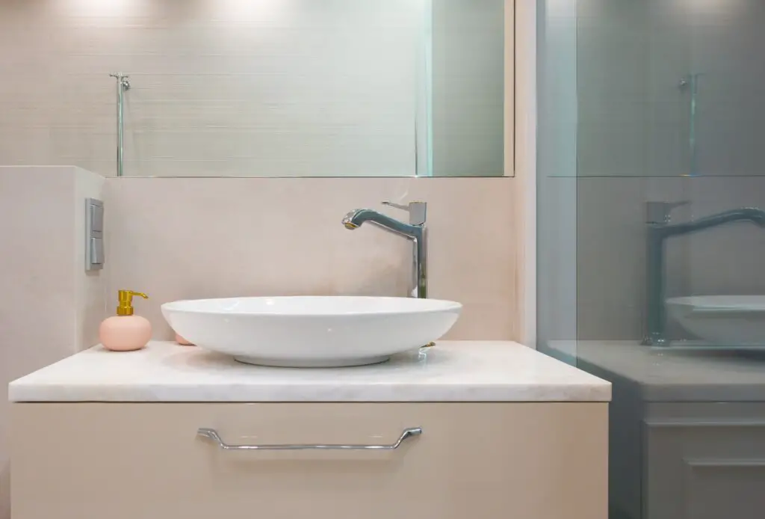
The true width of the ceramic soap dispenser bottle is 0.10 m.
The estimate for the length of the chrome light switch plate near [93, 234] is 0.15 m.
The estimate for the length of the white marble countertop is 1.03 m.
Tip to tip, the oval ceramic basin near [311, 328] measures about 0.49 m.
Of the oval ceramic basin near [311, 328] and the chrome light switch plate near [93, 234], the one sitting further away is the chrome light switch plate.
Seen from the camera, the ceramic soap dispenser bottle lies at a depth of 1.81 m.
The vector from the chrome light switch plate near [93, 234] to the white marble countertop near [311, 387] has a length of 0.70 m.
